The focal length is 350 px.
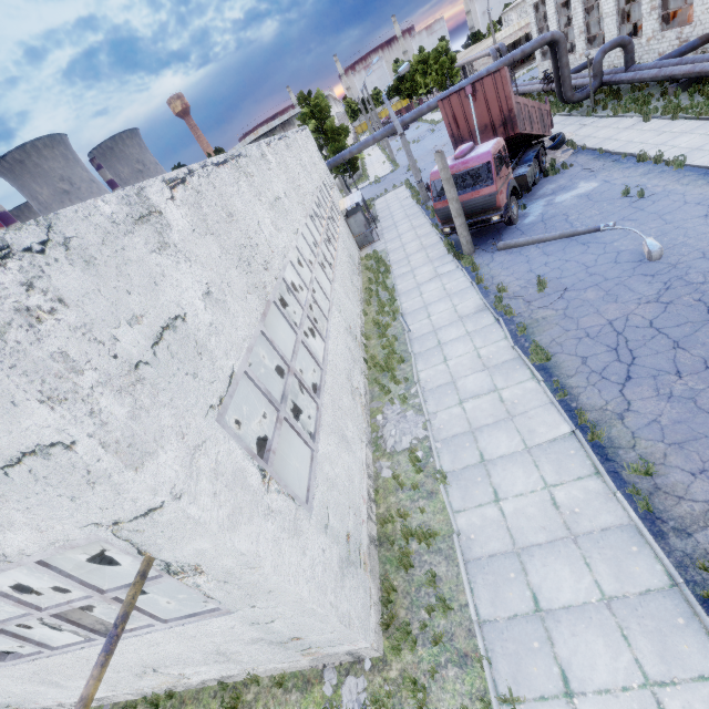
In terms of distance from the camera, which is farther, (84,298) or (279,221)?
(279,221)

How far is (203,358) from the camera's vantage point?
4934 millimetres

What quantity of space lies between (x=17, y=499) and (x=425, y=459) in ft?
25.1

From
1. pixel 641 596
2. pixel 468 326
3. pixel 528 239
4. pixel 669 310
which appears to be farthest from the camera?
pixel 528 239

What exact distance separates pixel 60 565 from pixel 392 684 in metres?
5.45

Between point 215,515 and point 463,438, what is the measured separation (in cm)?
659

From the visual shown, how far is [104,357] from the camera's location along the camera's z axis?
11.7 ft

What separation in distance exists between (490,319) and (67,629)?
12.6 meters

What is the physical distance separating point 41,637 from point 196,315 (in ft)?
21.0

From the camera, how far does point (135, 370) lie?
12.6 feet

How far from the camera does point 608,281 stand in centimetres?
1080

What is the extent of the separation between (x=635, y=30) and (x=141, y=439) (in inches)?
1847

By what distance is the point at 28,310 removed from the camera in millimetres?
3062

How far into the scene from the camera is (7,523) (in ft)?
12.7

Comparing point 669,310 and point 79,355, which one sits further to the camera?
point 669,310

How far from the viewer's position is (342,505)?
23.4ft

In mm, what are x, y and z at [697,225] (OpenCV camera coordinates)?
(10511, -3956, 10867)

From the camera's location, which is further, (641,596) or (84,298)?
(641,596)

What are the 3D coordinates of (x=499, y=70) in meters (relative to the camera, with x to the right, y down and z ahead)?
(5.99, -11.78, 14.70)

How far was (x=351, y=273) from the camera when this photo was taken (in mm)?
18047

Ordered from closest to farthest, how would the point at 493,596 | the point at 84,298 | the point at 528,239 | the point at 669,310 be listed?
the point at 84,298, the point at 493,596, the point at 669,310, the point at 528,239

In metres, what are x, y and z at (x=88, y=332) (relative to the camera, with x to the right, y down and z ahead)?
(-2.63, -0.21, 3.50)

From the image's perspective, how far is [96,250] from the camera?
3.98 meters
